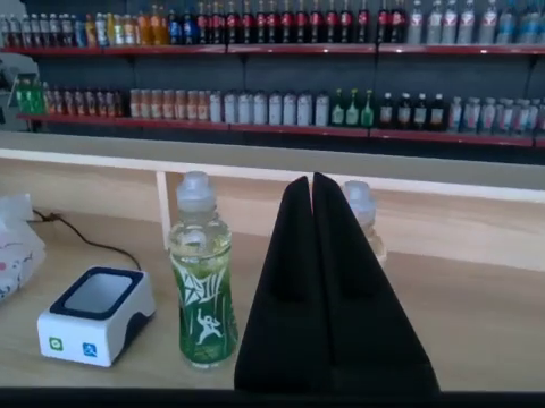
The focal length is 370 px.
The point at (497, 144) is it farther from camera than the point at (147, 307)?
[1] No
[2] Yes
[2] Yes

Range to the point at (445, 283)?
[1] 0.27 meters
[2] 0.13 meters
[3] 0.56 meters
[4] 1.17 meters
[3] 0.56 meters

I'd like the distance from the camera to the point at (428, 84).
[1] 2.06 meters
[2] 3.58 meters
[1] 2.06 meters

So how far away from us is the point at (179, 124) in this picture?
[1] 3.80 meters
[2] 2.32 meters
[2] 2.32 meters

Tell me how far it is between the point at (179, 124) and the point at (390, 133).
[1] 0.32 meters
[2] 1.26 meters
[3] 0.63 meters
[2] 1.26 meters

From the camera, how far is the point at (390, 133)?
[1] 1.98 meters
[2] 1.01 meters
[1] 1.98 meters

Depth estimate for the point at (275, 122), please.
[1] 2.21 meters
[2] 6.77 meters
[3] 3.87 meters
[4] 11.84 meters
[1] 2.21 meters

